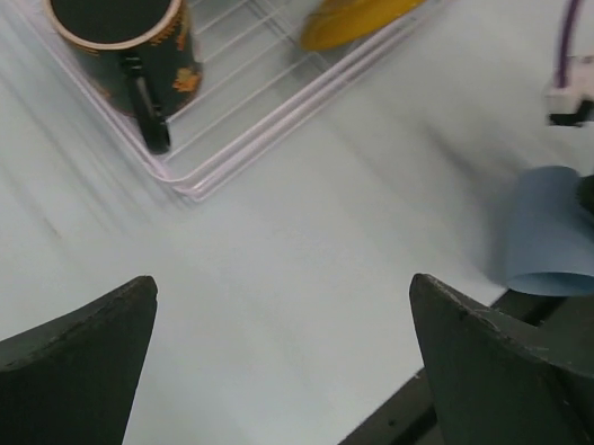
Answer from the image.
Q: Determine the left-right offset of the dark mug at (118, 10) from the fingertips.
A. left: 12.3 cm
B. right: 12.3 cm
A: A
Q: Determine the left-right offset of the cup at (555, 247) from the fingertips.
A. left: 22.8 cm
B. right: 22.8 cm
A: B
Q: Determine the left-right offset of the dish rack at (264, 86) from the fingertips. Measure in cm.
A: Left: 2.0 cm
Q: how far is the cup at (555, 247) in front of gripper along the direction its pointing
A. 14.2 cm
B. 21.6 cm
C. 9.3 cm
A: A
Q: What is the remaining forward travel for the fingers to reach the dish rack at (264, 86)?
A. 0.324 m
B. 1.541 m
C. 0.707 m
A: A
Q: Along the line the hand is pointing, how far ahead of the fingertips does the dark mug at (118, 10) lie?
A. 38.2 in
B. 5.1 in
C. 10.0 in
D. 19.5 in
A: C
